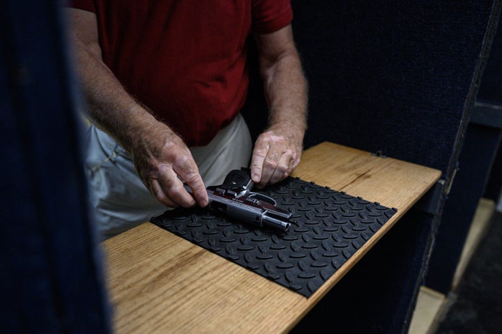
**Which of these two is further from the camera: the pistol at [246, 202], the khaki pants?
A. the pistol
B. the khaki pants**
B

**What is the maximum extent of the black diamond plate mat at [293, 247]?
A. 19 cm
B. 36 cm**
B

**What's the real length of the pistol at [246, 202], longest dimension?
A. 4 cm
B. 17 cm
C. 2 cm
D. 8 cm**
B

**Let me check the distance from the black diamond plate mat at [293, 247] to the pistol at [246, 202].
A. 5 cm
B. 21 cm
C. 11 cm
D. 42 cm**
C

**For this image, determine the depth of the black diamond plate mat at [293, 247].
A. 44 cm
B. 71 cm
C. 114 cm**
B

